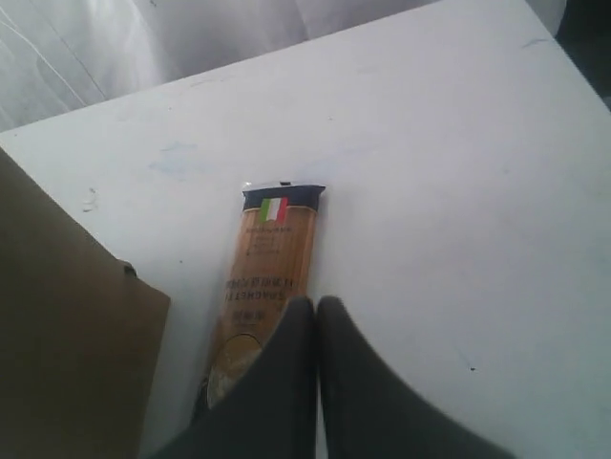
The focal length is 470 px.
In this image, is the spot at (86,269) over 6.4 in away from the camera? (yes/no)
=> yes
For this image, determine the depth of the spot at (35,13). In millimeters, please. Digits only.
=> 787
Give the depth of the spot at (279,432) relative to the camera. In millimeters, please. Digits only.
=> 63
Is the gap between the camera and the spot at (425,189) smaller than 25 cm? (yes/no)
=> no
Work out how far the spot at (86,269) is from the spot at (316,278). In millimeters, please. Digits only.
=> 214
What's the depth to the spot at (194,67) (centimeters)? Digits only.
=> 86.9
